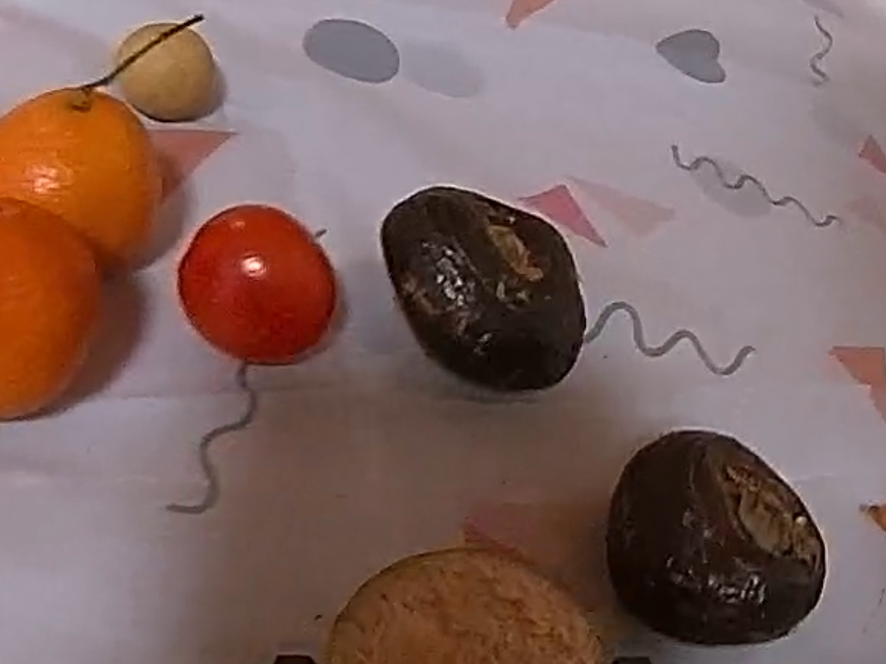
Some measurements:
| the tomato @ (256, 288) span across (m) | 0.029 |
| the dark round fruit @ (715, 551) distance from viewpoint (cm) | 15.7 |
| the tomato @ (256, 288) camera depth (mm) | 166 |
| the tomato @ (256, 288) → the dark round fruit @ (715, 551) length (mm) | 93 |
